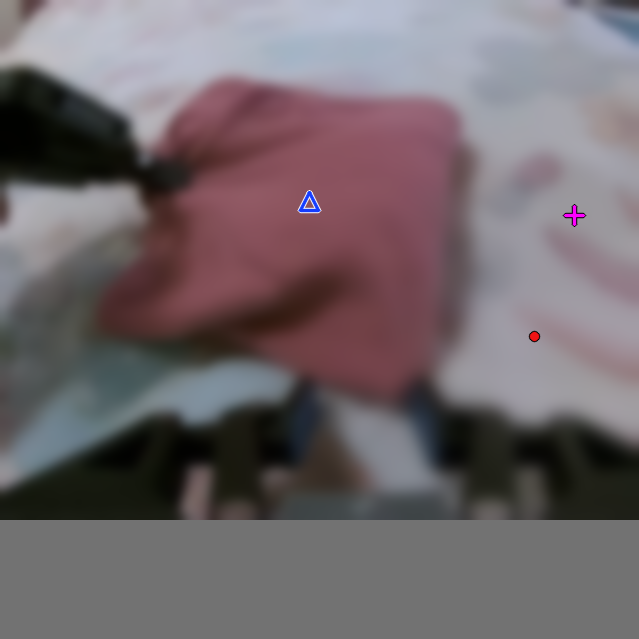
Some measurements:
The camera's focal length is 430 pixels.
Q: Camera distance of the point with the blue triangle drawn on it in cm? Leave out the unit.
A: 20.8
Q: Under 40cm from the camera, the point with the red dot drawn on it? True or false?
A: true
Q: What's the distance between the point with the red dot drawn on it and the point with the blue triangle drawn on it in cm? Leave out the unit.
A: 12.4
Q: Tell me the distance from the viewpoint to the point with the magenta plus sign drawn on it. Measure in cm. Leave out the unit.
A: 22.1
